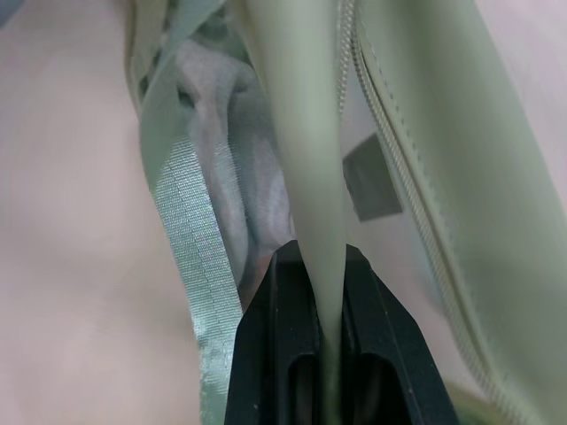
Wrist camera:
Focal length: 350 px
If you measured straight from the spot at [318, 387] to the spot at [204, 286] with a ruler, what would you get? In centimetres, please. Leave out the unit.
4.9
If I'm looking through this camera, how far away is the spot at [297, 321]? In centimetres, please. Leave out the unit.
6.2
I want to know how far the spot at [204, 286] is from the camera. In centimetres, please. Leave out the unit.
10.4
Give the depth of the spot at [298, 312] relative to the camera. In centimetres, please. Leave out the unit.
6.3
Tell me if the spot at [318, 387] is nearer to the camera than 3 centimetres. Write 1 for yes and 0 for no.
0
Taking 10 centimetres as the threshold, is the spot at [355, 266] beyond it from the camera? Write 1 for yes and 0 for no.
0
